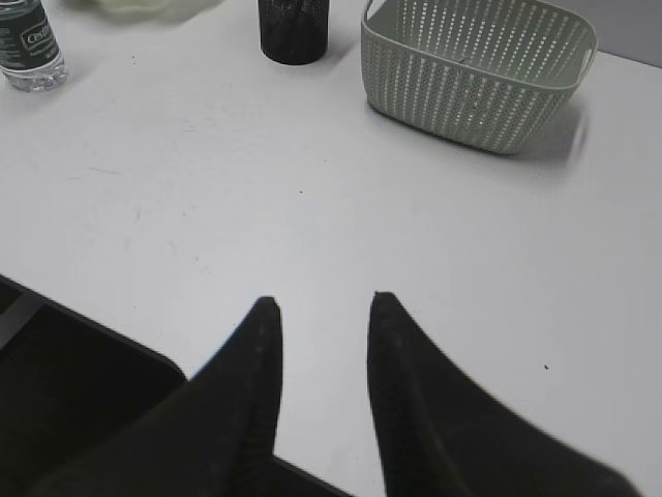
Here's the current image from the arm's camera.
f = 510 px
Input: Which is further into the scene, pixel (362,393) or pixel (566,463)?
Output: pixel (362,393)
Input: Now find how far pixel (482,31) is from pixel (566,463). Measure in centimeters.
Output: 55.2
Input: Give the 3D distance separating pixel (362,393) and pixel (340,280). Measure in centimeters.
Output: 8.9
